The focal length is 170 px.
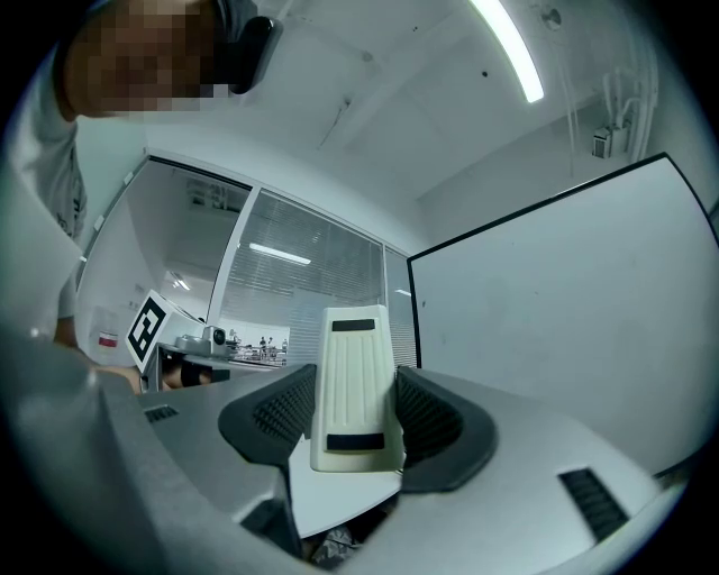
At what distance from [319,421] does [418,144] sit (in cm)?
278.7

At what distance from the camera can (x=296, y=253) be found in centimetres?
115.7

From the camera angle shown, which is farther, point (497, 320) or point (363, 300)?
point (363, 300)

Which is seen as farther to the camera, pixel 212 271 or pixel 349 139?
pixel 212 271

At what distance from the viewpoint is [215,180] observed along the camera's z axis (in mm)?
909

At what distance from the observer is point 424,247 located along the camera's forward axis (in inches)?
95.51

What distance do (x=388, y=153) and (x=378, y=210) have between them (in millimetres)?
935

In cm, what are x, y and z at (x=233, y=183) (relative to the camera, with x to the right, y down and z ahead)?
(-95.1, -76.1, 97.9)

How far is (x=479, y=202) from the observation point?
2098 mm

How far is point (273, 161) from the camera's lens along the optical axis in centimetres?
121.0

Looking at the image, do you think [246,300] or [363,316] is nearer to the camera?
[363,316]

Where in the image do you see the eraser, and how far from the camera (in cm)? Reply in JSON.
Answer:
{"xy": [356, 383], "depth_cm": 9.1}

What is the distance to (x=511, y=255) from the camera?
1.398 ft

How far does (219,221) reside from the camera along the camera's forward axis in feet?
8.107

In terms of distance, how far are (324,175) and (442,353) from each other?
1822 mm

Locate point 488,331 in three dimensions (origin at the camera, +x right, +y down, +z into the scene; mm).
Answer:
(394, 144, 441)

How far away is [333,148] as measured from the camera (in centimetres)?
174.6

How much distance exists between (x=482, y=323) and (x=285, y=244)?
1198 millimetres
